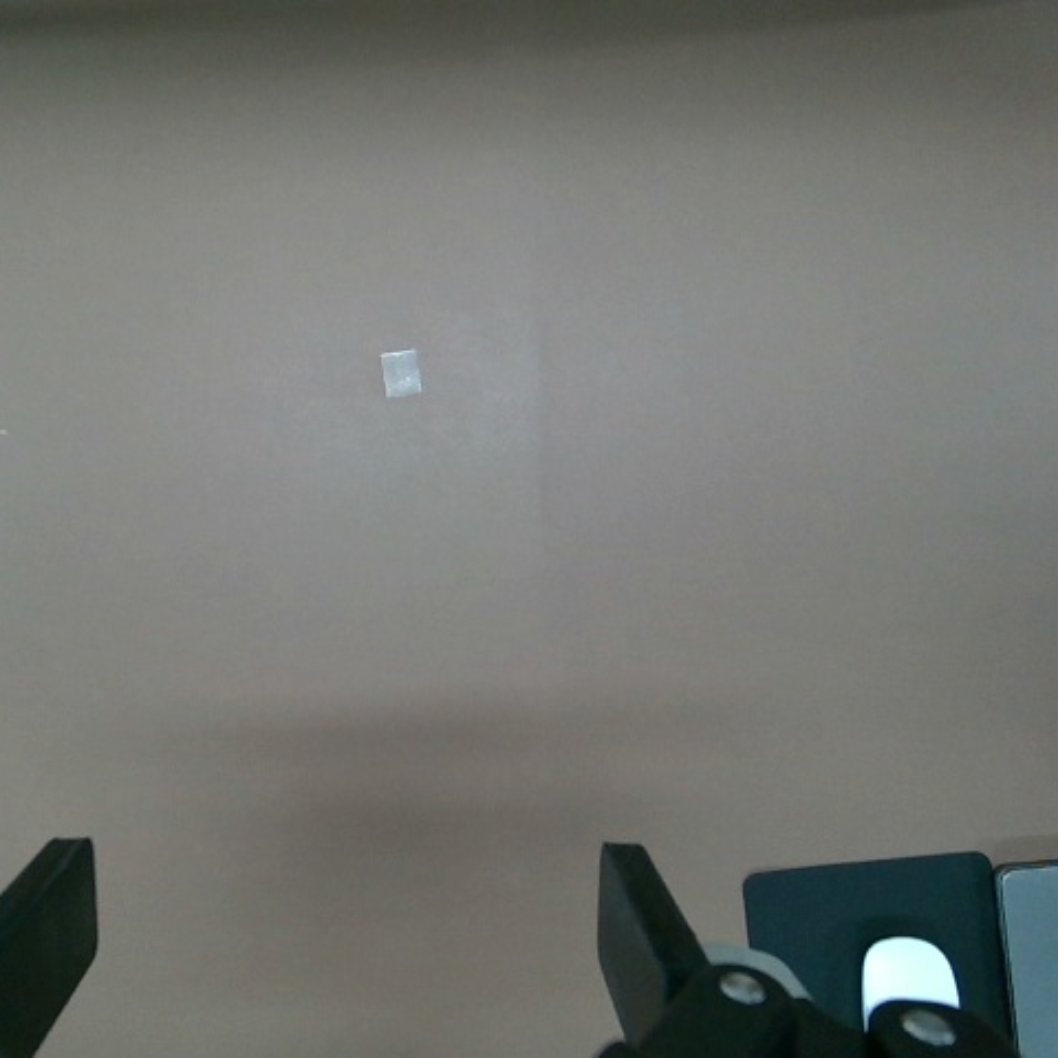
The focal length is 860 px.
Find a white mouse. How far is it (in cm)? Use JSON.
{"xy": [904, 968], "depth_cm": 55.2}
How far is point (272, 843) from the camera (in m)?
0.586
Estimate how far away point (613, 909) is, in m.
0.142
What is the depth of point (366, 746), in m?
0.581
